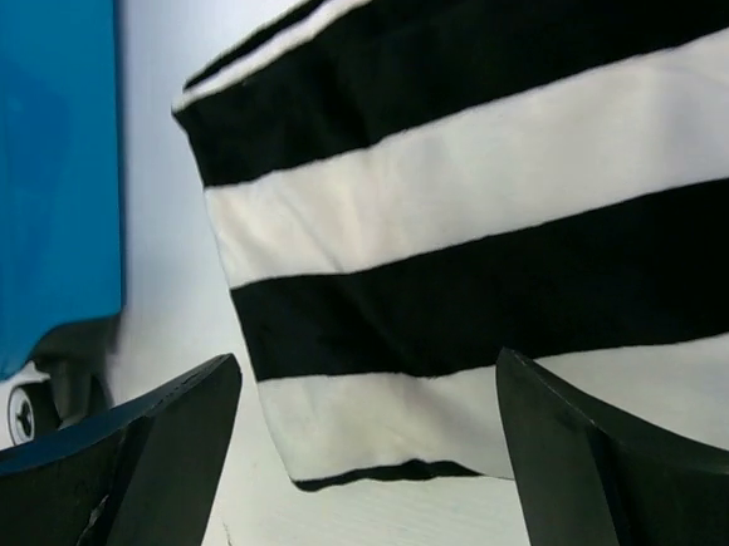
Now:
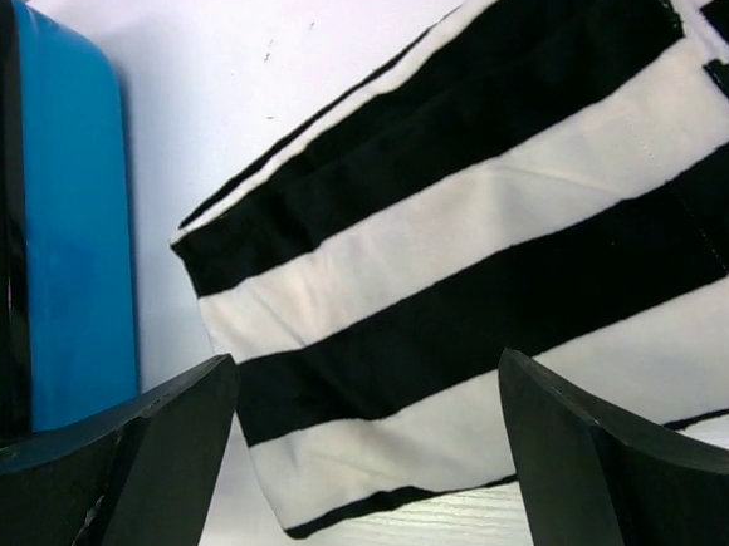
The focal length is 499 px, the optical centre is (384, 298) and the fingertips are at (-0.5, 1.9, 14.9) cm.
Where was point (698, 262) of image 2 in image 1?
out of view
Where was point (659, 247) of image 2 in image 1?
out of view
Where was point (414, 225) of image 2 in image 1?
[526, 135]
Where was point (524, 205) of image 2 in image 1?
[700, 129]
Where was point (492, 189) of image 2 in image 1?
[656, 98]
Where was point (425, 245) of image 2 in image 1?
[538, 166]
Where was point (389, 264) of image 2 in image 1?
[479, 184]
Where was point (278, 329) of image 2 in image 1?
[308, 244]
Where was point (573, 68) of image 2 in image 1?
out of view
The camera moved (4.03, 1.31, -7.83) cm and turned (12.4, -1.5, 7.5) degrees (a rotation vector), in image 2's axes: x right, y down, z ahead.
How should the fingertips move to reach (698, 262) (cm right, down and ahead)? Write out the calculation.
Match in image 1: out of view, so can't triangulate
Estimated depth ≈ 23.9 cm
Right of the camera ≈ 15.2 cm
Down from the camera ≈ -1.7 cm
Offset = (right, down, depth) - fingertips = (15.2, -1.7, 23.9) - (-0.5, 1.9, 14.9) = (15.7, -3.6, 9.0) cm
Between the fingers? no
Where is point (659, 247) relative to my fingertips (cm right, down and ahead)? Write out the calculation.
Match in image 1: out of view, so can't triangulate
Estimated depth ≈ 24.5 cm
Right of the camera = (x - centre x) × depth / focal length = (659 - 384) × 24.5 / 499 = 13.5 cm
Down from the camera = (y - centre y) × depth / focal length = (247 - 298) × 24.5 / 499 = -2.5 cm
Offset = (right, down, depth) - fingertips = (13.5, -2.5, 24.5) - (-0.5, 1.9, 14.9) = (14.0, -4.4, 9.6) cm
Between the fingers? no
